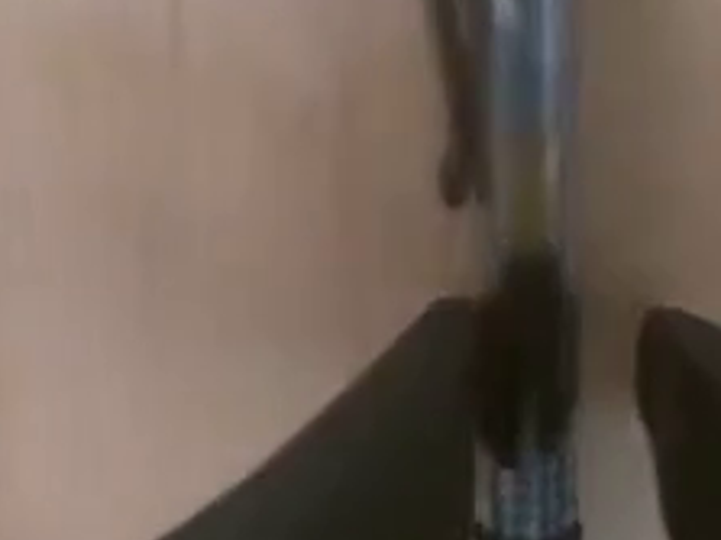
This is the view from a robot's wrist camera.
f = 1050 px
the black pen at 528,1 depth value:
7 centimeters
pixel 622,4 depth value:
8 centimeters
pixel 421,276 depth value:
8 centimeters
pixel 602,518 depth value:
9 centimeters
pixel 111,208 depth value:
9 centimeters
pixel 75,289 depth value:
9 centimeters
